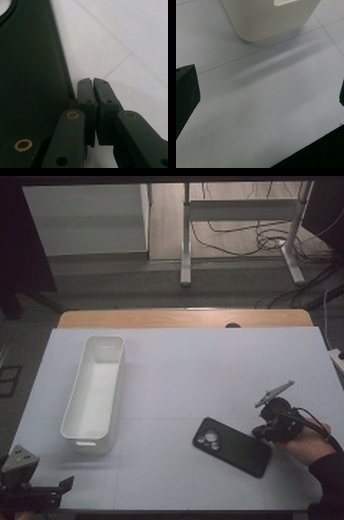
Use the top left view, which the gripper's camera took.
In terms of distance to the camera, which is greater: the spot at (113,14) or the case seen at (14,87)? spot at (113,14)
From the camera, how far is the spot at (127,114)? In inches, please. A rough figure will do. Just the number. 3
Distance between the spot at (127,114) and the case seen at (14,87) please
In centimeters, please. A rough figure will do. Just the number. 7
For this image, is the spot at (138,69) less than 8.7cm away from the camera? No
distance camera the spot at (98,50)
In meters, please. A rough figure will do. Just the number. 0.12
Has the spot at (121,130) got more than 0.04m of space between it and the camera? Yes
